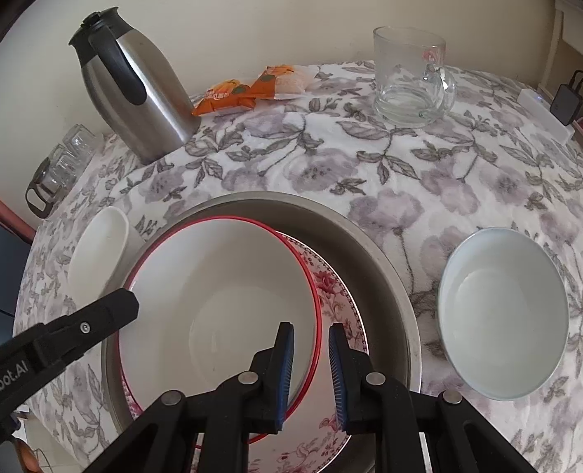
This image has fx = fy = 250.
<question>I'm trying to figure out if the round white bowl at x=503, y=312 or the spot at pixel x=433, y=160 is closer to the camera. Which?</question>
<answer>Going with the round white bowl at x=503, y=312.</answer>
<question>Give me the range from the camera to the red-rimmed bowl at x=220, y=302.</question>
<answer>6.3 inches, roughly.</answer>
<question>Does the camera see the spot at pixel x=435, y=237 at a greater distance than the spot at pixel x=212, y=159? Return a boolean.</question>
<answer>false</answer>
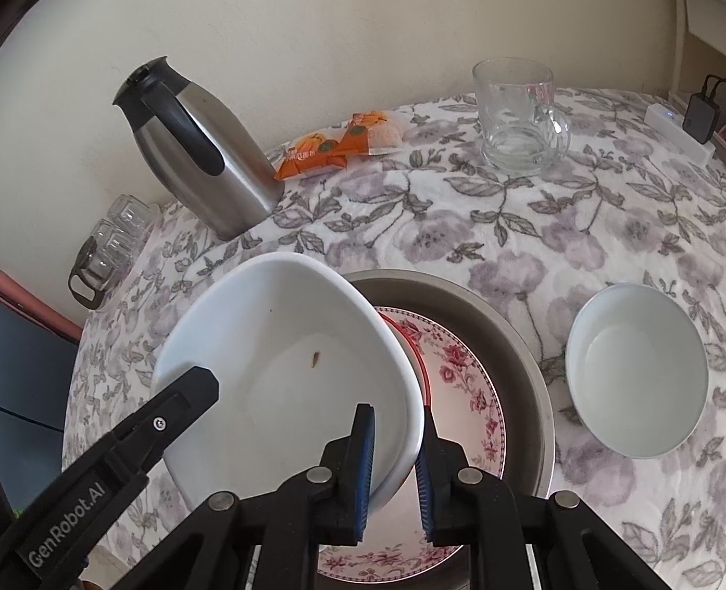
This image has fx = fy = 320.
<question>Give me the range from the camera to the grey metal dish at x=517, y=338.</question>
<answer>6.7 inches, roughly.</answer>
<question>Does the camera see the steel thermos jug at x=199, y=150 at a greater distance than the large white bowl at x=288, y=353? Return a boolean.</question>
<answer>true</answer>
